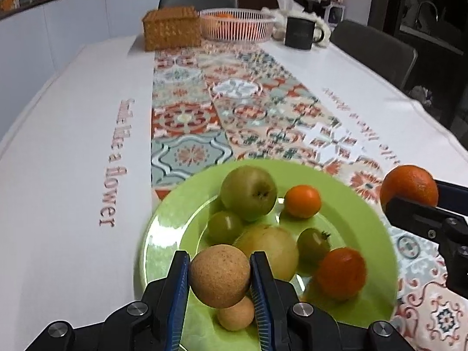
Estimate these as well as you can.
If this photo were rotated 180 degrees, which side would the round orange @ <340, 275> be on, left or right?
left
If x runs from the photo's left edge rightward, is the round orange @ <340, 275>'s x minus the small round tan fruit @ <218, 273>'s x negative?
no
